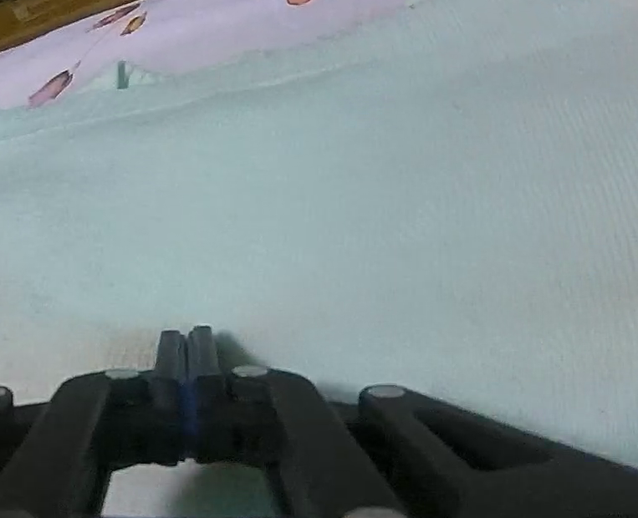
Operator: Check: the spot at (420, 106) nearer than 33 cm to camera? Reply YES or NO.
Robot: YES
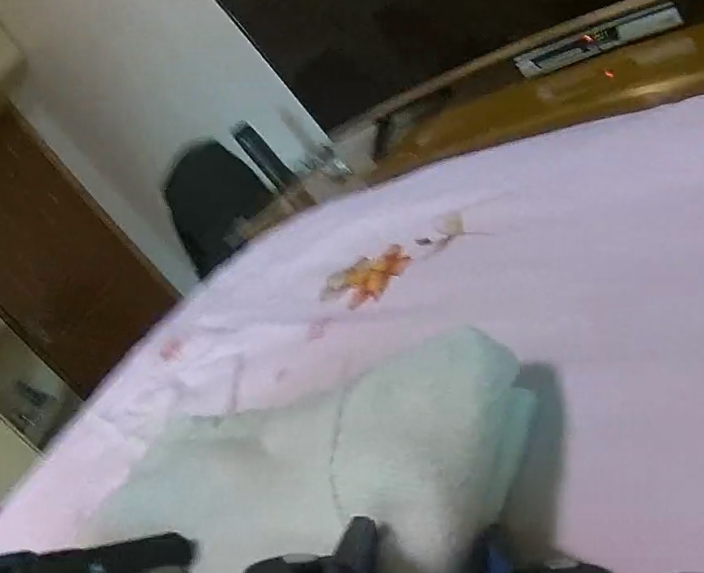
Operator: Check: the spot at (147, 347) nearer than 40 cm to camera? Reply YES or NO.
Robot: NO
